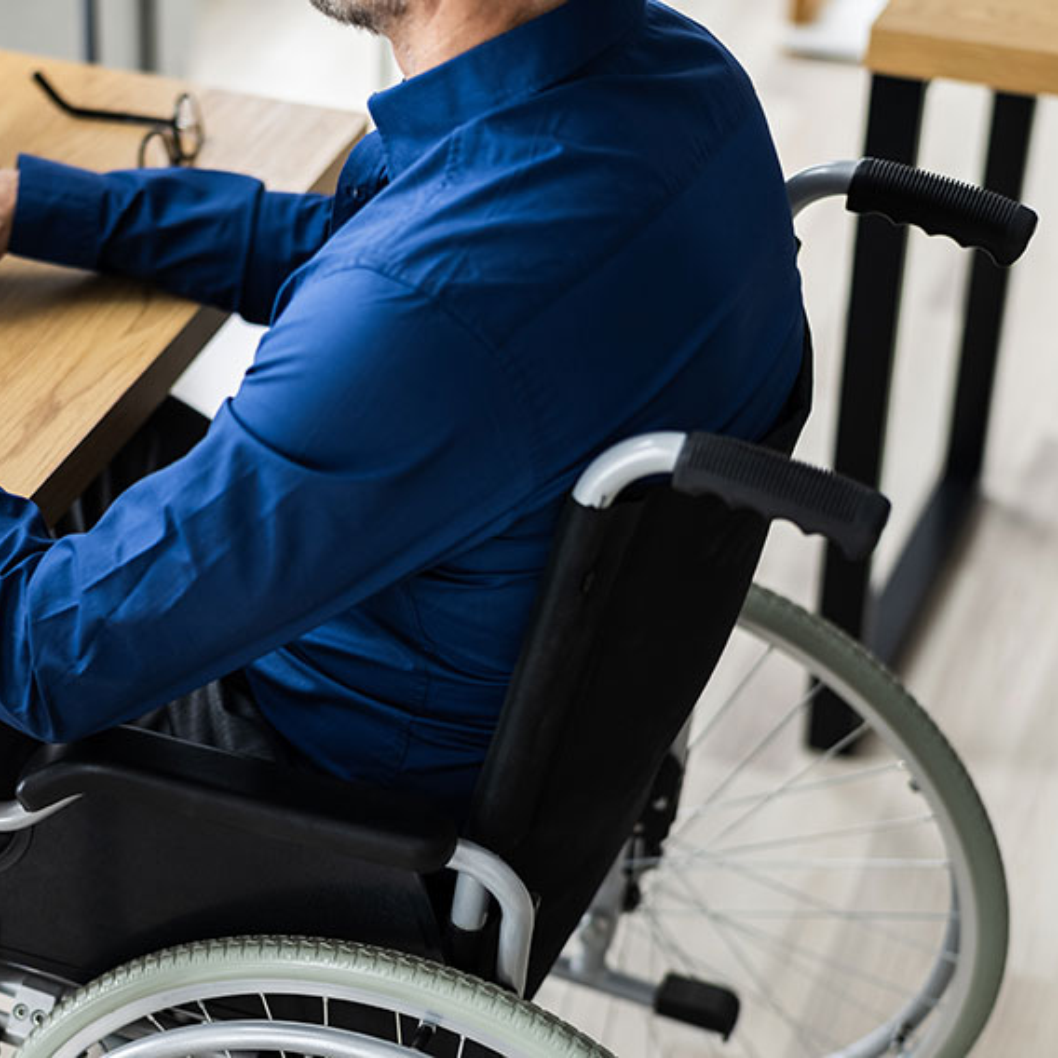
- depth of the eyeglasses at [157, 129]: 2.33 m
- the eyeglasses at [157, 129] length estimate: 0.13 m
